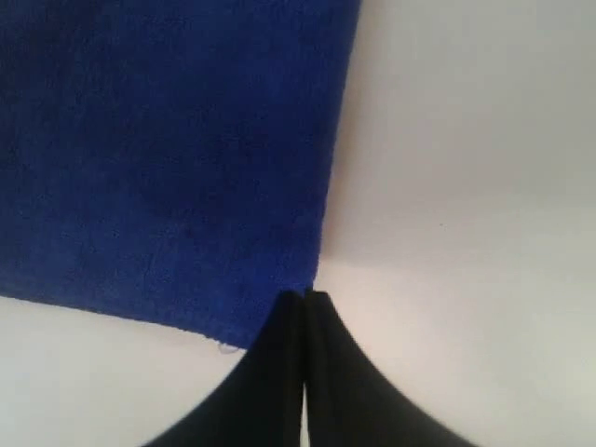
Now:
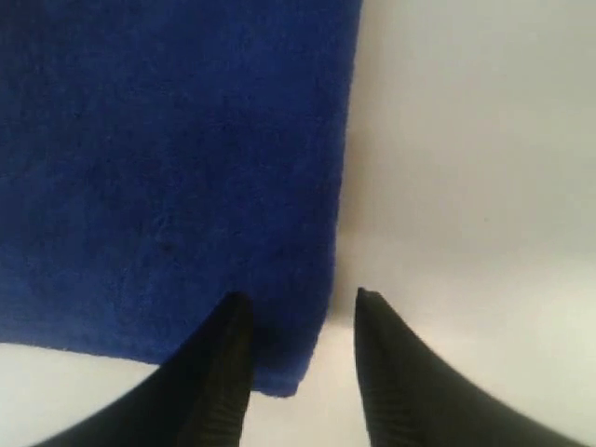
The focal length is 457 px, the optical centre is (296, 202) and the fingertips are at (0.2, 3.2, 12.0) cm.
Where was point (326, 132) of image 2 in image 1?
[317, 151]
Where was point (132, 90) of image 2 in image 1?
[170, 108]
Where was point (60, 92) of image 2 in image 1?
[114, 107]
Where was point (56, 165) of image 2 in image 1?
[106, 163]
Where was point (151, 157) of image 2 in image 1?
[181, 161]
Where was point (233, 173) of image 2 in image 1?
[245, 177]
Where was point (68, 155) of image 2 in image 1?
[117, 155]
